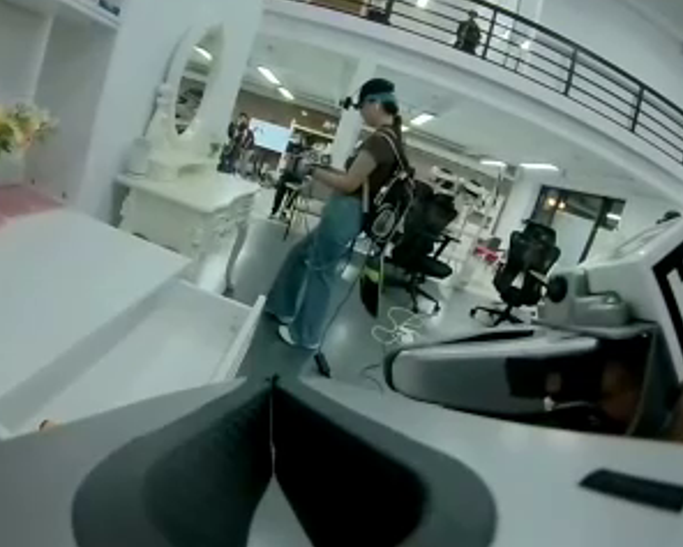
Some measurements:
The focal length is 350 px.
Between point (446, 197) and point (338, 368), the greater distance from the camera belongs to point (446, 197).
The depth gap between point (155, 49) and the farther point (497, 3) is 3.19 metres.
Of point (241, 342) and point (298, 257), the one with the larger depth is point (298, 257).
Point (483, 381) is at a depth of 0.17 metres.
The 3D distance between point (155, 49) and point (483, 381) comes to 1.61 metres.
